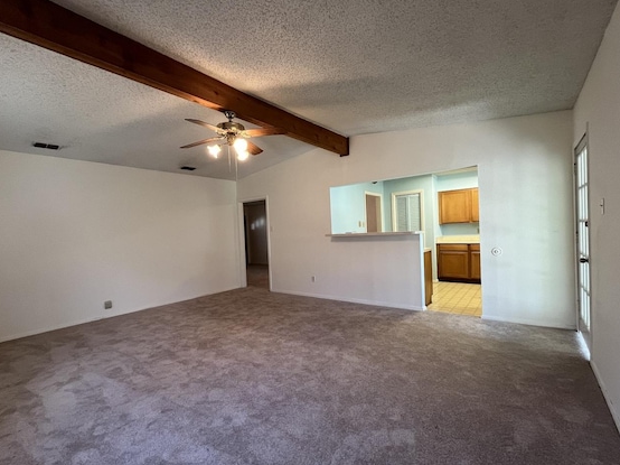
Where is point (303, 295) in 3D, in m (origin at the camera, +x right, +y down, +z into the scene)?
(-0.11, 1.21, 5.74)

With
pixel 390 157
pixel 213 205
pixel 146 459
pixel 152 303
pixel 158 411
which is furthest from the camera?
pixel 213 205

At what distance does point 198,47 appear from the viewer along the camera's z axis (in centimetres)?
228

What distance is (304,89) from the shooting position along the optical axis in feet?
9.80

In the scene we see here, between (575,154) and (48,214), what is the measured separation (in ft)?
21.7

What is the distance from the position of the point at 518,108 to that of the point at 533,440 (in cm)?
322

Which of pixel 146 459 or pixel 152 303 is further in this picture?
pixel 152 303

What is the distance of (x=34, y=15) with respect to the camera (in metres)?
1.77

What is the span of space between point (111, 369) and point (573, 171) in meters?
5.20

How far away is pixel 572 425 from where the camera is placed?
1770 millimetres

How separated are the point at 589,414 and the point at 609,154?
1.66 meters

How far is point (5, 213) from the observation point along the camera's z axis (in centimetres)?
391

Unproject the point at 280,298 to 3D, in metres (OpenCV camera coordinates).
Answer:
(-0.55, 1.23, 5.56)

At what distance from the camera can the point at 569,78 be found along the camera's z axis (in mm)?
2570

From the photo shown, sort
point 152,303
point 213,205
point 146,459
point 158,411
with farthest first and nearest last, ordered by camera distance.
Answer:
1. point 213,205
2. point 152,303
3. point 158,411
4. point 146,459

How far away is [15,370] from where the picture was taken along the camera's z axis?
9.68 feet

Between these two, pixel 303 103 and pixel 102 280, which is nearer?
pixel 303 103

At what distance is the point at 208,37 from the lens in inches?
84.6

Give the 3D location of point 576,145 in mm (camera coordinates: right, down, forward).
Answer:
(2742, -895, 3021)

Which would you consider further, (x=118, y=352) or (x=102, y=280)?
(x=102, y=280)

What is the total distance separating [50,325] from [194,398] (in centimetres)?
336

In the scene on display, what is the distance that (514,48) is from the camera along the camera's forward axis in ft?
7.11

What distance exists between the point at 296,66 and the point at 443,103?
175 cm
